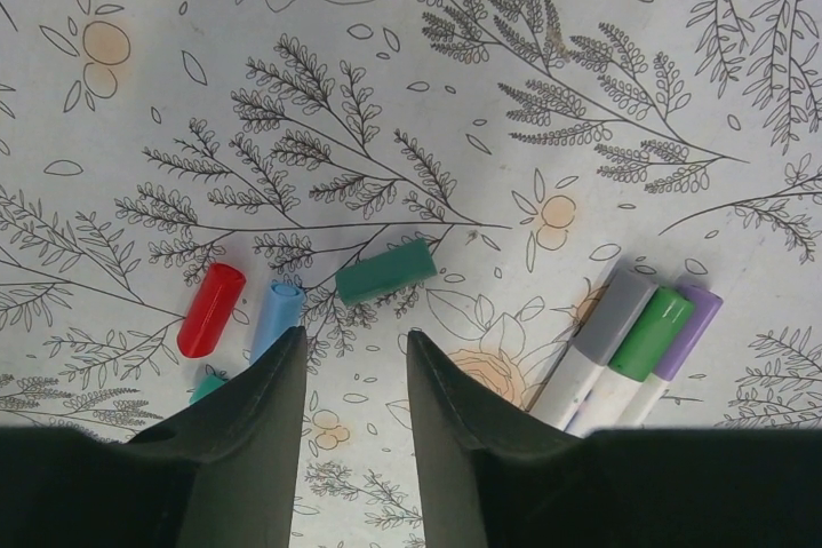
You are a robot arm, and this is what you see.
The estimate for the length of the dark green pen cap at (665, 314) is 1.2 inches.
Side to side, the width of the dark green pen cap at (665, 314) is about 0.5 inches.
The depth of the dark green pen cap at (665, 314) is 5.9 inches.
